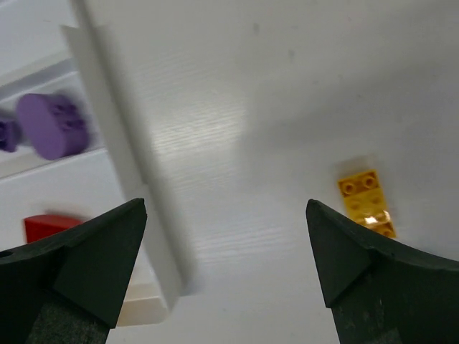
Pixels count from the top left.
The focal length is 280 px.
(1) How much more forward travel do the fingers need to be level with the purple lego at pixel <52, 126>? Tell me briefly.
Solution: 10.8 centimetres from the fingertips.
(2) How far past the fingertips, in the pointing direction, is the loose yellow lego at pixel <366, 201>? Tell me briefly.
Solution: 4.8 centimetres forward.
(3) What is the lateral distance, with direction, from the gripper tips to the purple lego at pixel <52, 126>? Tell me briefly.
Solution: Something like 15.9 centimetres to the left.
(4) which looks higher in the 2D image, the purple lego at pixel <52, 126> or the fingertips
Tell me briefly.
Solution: The purple lego at pixel <52, 126> is higher in the 2D image.
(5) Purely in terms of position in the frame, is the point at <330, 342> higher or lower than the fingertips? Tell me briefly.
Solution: In the frame, the point at <330, 342> appears lower than the fingertips.
